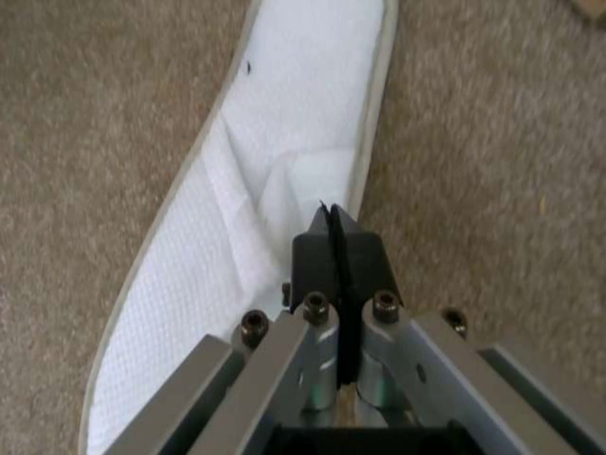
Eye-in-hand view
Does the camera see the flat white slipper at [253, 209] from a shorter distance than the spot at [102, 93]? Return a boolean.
True
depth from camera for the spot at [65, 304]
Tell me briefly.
Looks like 18.3 centimeters.
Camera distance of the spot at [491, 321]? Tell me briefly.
Depth: 12.9 centimeters.
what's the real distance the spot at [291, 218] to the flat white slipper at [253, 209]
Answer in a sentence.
My estimate is 2.1 centimeters.
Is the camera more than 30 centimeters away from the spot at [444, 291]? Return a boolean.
False
